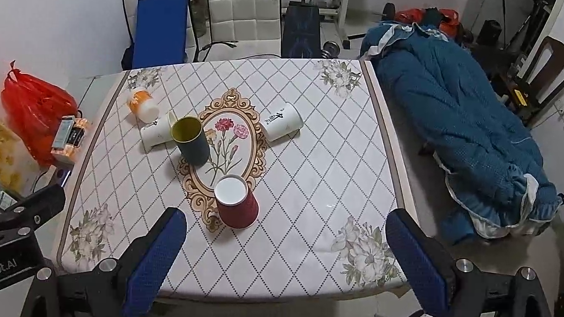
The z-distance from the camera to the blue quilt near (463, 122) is 109.6 cm.
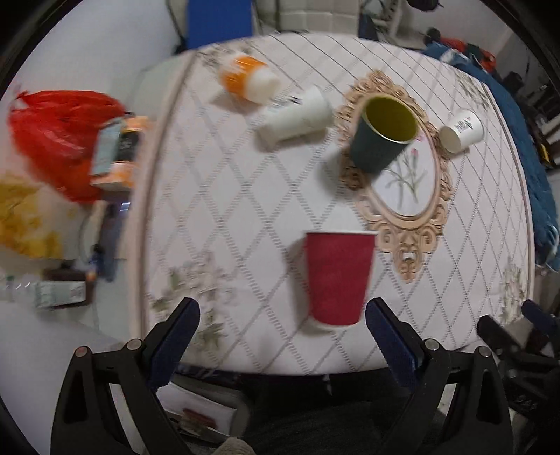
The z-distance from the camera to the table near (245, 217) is 29.9 cm.
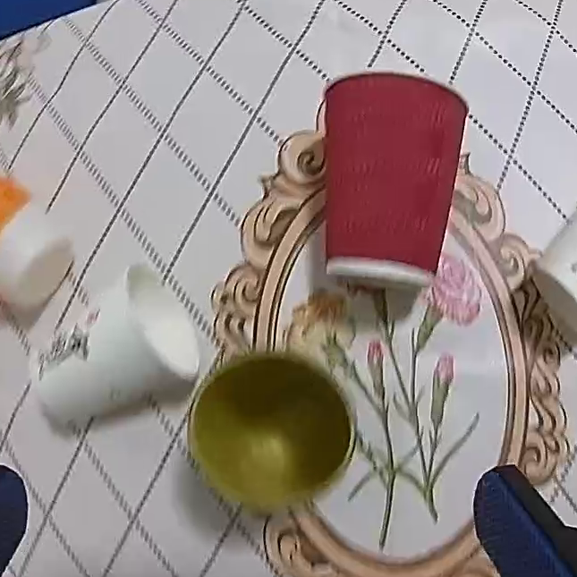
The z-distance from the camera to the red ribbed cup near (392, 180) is 27.3 cm.
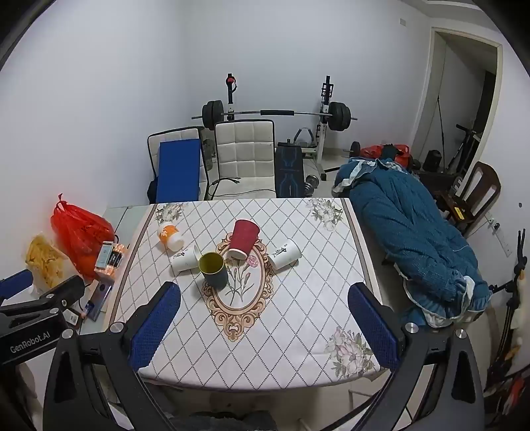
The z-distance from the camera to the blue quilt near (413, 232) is 111.1 cm.
